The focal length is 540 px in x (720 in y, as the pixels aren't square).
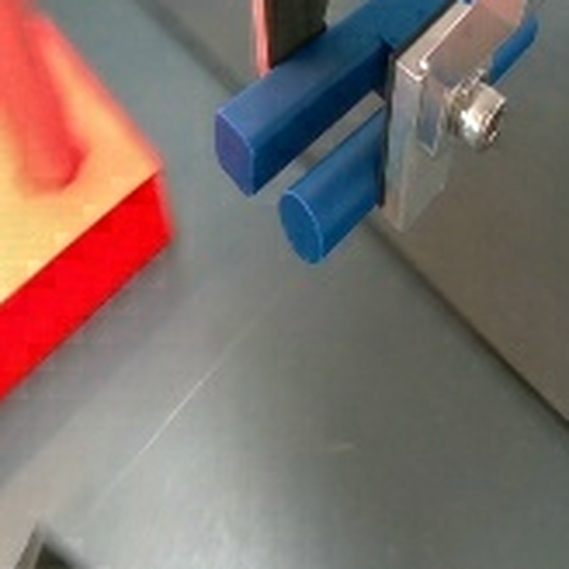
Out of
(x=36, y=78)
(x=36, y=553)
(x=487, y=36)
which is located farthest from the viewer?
(x=36, y=78)

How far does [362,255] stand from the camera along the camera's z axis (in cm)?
33.6

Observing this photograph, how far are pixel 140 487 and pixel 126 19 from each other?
0.934 feet

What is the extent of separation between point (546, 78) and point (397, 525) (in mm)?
190

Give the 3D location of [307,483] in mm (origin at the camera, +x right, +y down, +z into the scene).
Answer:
(12, 76, 281)

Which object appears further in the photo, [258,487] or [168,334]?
[168,334]

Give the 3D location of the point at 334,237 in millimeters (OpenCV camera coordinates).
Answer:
(12, -8, 124)

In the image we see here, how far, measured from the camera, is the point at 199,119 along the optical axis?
1.265 feet

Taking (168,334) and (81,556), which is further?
(168,334)

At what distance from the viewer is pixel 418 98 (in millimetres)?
105

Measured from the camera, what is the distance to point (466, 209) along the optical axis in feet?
0.99

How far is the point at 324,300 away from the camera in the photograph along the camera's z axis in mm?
324

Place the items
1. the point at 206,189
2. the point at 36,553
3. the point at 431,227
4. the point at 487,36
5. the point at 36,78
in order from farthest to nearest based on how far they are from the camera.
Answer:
the point at 206,189 → the point at 431,227 → the point at 36,78 → the point at 36,553 → the point at 487,36

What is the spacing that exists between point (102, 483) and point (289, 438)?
0.10 metres

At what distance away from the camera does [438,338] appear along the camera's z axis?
312mm

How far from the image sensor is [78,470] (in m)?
0.29

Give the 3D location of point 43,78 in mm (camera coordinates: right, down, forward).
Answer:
(-115, -75, 262)

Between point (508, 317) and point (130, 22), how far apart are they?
0.33 meters

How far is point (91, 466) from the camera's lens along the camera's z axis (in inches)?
11.35

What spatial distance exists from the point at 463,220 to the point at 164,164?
19.8 cm

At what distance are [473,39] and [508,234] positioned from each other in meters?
0.21

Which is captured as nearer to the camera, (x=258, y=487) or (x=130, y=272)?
(x=258, y=487)

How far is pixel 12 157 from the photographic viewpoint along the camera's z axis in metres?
0.31
